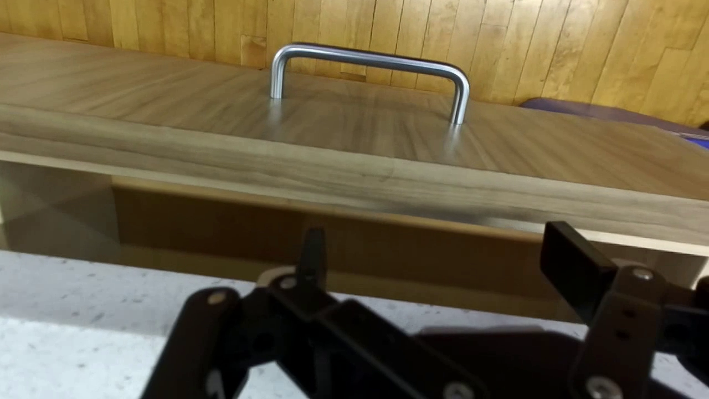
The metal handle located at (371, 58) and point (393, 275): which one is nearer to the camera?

The metal handle located at (371, 58).

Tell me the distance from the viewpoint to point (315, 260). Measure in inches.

About 5.0 in from the camera.

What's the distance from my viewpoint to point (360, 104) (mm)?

Around 235 mm.

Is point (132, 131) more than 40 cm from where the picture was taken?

No.

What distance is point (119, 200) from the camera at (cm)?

Roughly 29.3 cm from the viewpoint.

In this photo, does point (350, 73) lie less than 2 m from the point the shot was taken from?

Yes.

